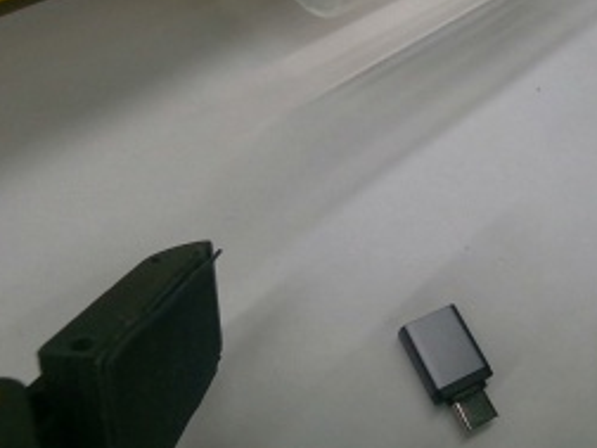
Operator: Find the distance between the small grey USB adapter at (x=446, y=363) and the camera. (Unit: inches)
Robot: 4in
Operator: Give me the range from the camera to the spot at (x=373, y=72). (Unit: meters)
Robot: 0.16m
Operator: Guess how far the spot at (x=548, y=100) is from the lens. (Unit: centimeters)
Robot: 15cm
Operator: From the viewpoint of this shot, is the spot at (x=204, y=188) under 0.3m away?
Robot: yes
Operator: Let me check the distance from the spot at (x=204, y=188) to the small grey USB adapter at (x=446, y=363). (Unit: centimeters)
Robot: 7cm
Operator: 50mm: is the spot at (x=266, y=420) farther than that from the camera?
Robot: yes
